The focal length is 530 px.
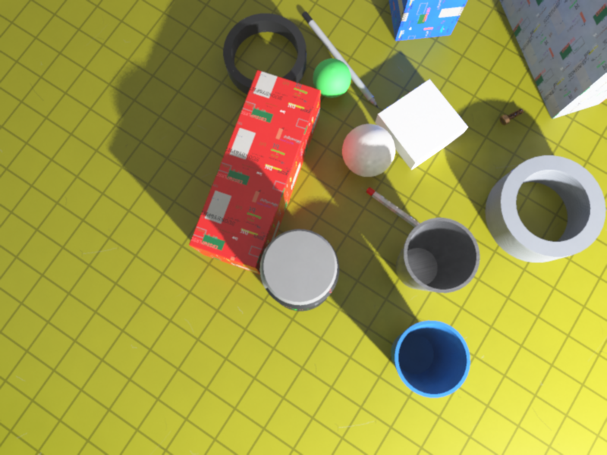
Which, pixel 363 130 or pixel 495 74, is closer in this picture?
pixel 363 130

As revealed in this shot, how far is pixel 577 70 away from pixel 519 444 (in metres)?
0.387

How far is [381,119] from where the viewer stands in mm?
584

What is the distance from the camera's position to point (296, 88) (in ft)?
1.762

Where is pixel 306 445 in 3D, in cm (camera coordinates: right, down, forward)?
(0.4, 22.5, 54.5)

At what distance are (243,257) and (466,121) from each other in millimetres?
306

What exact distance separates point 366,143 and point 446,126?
0.332 feet

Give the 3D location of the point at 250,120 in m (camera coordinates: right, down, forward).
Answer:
(-0.054, -0.108, 0.531)

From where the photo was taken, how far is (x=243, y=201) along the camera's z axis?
0.516 meters

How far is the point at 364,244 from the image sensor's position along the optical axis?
58.2cm

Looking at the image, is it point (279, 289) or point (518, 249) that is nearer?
point (279, 289)

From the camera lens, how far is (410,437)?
546 mm

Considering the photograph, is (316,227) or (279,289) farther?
(316,227)

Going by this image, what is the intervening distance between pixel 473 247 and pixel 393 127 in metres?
0.171

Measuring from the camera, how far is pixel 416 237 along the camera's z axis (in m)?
0.526

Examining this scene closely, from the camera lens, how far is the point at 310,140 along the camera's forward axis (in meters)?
0.603

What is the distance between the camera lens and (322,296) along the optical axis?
45.3cm
